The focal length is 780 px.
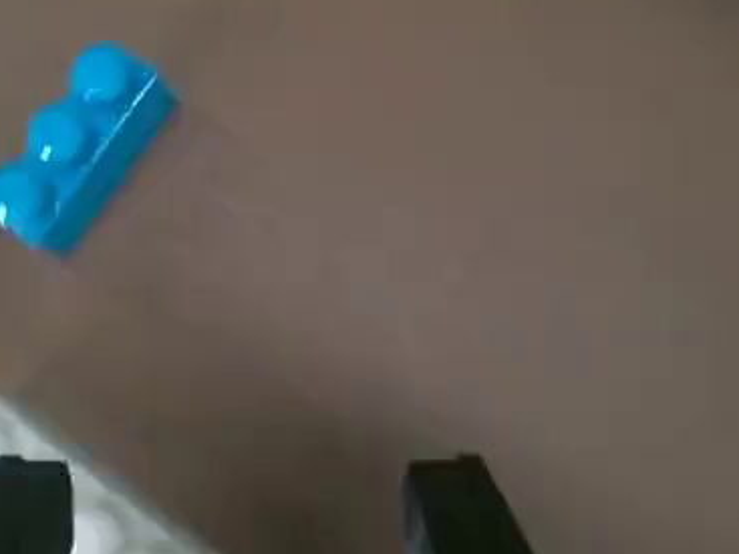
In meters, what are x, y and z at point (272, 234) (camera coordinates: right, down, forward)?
(-0.046, -0.020, 0.367)

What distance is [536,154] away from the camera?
0.37m

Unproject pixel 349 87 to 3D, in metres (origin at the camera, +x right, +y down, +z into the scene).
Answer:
(-0.010, -0.092, 0.374)

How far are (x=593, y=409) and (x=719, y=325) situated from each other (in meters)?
0.07

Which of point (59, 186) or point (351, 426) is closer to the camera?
point (59, 186)

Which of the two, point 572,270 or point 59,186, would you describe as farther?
point 572,270

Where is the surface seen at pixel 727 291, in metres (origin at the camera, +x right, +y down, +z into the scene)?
(0.159, 0.006, 0.365)

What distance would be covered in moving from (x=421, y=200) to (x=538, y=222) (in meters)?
0.05

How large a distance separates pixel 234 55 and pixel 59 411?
0.629 ft

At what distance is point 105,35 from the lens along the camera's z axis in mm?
377

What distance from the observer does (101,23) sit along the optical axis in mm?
377

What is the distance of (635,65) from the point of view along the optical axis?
14.72 inches

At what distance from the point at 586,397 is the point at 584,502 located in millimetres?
45

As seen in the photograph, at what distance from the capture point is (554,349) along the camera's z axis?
1.191 feet

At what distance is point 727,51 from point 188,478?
0.32m

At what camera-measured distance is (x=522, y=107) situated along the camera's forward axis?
14.66 inches

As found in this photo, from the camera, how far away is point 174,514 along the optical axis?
355 millimetres

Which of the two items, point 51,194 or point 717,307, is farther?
point 717,307

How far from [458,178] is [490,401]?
0.10 m

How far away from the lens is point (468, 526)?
11.7cm

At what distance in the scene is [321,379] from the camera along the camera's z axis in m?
0.36
